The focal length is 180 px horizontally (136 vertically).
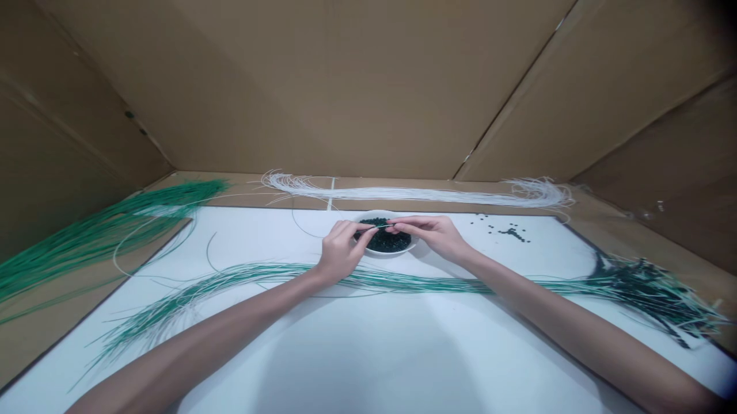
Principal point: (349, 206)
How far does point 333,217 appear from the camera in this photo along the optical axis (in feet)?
1.252

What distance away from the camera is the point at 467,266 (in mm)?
234

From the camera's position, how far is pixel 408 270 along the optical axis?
29.0 centimetres

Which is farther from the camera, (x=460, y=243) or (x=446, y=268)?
(x=446, y=268)

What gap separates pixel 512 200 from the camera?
44.1 cm

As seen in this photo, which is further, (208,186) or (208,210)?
(208,186)

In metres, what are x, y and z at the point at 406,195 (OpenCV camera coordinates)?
(0.139, -0.036, 0.441)

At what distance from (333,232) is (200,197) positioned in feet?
1.192

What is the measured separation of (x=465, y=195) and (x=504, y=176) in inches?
7.73

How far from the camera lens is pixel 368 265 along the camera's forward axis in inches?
11.59

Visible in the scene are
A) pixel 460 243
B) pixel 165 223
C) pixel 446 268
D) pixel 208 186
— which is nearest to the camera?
pixel 460 243

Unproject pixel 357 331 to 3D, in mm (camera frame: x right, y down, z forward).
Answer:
(9, 203, 221)

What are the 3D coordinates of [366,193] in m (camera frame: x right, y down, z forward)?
(0.041, -0.042, 0.450)

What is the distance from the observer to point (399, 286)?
0.266 metres

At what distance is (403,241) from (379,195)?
0.602 feet

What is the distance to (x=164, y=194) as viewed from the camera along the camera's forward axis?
1.341 feet

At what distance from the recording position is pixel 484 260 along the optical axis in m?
0.225

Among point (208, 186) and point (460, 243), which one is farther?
point (208, 186)

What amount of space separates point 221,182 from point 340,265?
0.428 m

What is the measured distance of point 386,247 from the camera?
0.301m

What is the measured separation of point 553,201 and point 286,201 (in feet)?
2.129

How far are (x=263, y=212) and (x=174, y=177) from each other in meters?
0.325

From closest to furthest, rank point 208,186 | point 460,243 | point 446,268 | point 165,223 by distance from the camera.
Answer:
point 460,243 < point 446,268 < point 165,223 < point 208,186
